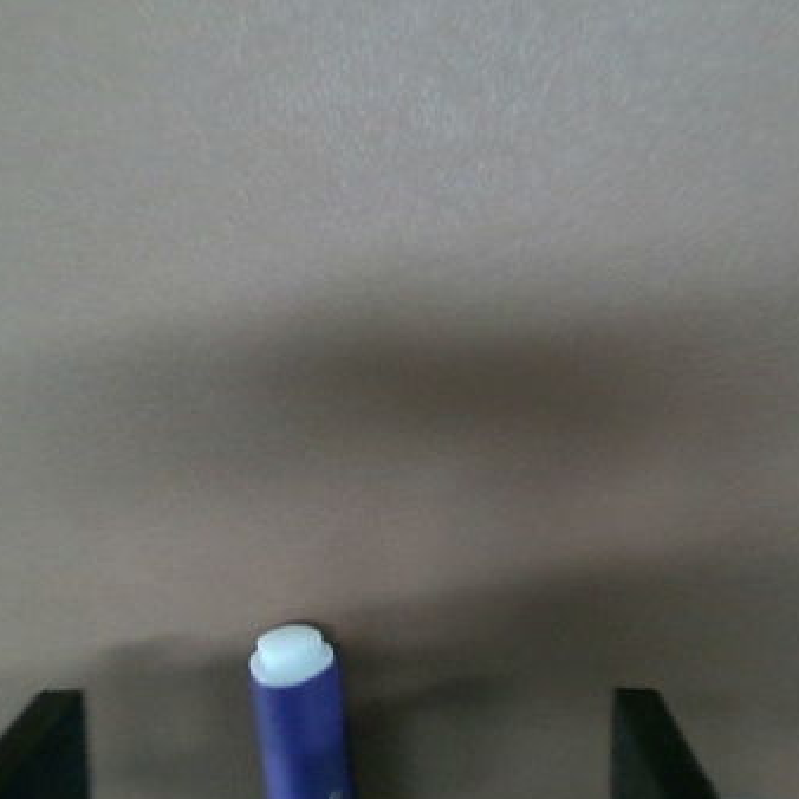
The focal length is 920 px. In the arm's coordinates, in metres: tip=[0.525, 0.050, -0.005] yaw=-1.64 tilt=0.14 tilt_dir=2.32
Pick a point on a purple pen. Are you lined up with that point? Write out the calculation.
Purple pen: pixel (308, 793)
Where the gripper would land: (349, 713)
Error right in the picture ~ -0.005 m
Error up in the picture ~ -0.006 m
Picture right, in the arm's axes = (cos(yaw), sin(yaw)) = (cos(-1.64), sin(-1.64)) = (-0.069, -0.998)
Picture up, in the arm's axes = (-sin(yaw), cos(yaw)) = (0.998, -0.069)
Move = error right * picture right + error up * picture up = -0.005 * (-0.069, -0.998) + (-0.006) * (0.998, -0.069) = (-0.006, 0.005) m
Goal = tip + move = (0.525, 0.050) + (-0.006, 0.005) = (0.519, 0.055) m
Length of the move = sqrt((-0.006)**2 + 0.005**2) = 0.008 m
Lined up (within 0.02 m)? 0.008 < 0.02, so yes
